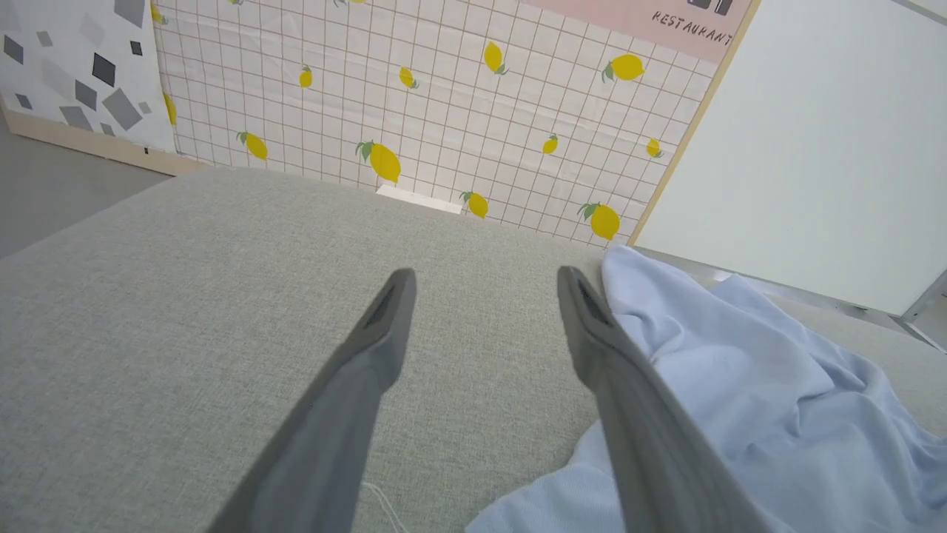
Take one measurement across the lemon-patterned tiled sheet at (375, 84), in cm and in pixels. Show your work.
Actual span ≈ 126.2 cm
Edges: (157, 38), (676, 149)
Span in pixels = sqrt((676 - 157)^2 + (149 - 38)^2) = 531 px
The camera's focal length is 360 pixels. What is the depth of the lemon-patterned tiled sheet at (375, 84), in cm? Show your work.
Depth = focal length * actual span / span in pixels = 360 * 126.2 / 531 = 85.6 cm
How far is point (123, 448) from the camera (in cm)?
16.1
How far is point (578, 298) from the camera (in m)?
0.090
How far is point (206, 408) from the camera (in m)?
0.186
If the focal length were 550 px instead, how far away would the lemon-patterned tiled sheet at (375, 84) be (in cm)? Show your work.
Depth = focal length * actual span / span in pixels = 550 * 126.2 / 531 = 130.7 cm
